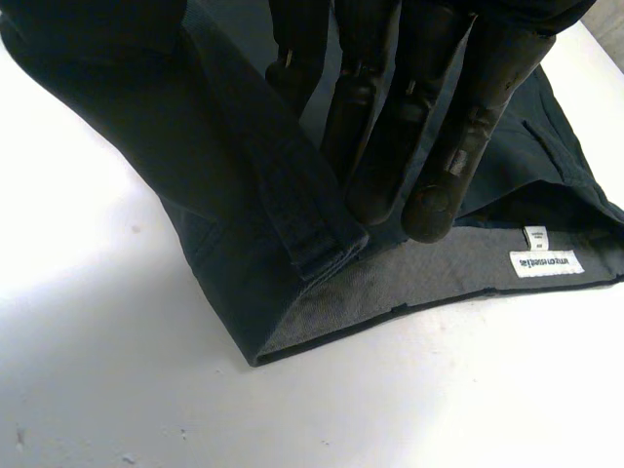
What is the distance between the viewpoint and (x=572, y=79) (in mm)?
499

